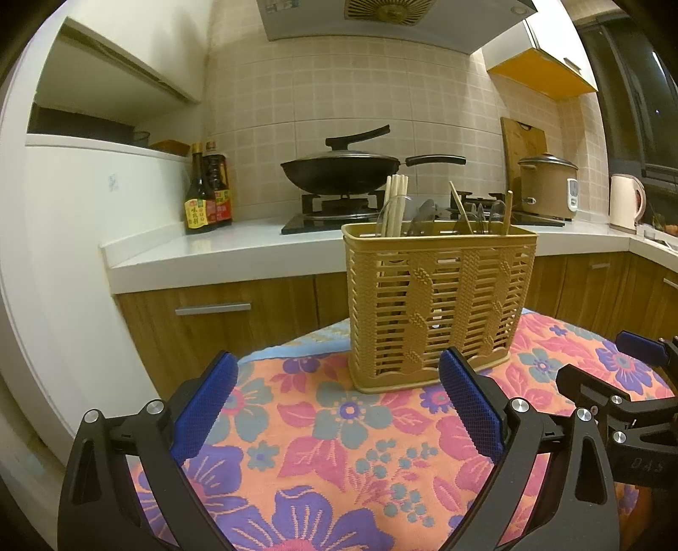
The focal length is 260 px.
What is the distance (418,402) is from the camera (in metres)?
0.212

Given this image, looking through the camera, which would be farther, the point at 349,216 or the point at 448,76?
the point at 448,76

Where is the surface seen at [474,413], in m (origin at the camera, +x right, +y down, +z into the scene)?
(0.045, 0.044, 0.070)

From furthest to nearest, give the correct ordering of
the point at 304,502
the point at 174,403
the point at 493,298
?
the point at 493,298 > the point at 304,502 > the point at 174,403

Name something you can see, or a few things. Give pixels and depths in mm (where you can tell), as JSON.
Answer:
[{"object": "kettle", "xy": [625, 201]}, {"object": "flowered cloth", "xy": [339, 424], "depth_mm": 196}, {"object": "tan slatted utensil basket", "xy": [432, 305], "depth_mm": 201}, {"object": "white counter", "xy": [220, 250], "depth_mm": 365}, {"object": "wok", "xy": [339, 167], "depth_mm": 534}, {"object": "rice cooker", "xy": [548, 184], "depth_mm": 671}]

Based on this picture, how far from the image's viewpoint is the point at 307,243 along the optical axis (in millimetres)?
367

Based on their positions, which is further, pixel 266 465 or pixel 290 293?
pixel 290 293

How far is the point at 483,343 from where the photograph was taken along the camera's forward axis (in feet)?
0.744

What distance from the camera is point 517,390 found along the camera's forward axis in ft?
0.651

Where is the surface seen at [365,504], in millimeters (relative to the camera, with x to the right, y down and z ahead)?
(17, 147, 124)

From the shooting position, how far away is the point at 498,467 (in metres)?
0.041

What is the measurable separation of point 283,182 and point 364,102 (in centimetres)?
43.7

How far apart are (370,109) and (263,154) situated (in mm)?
433

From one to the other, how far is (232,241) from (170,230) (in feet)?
1.015

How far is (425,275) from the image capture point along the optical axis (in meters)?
0.190

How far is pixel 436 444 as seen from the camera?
16.4cm

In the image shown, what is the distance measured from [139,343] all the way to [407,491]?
53.5cm

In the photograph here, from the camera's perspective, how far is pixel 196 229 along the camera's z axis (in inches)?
26.24
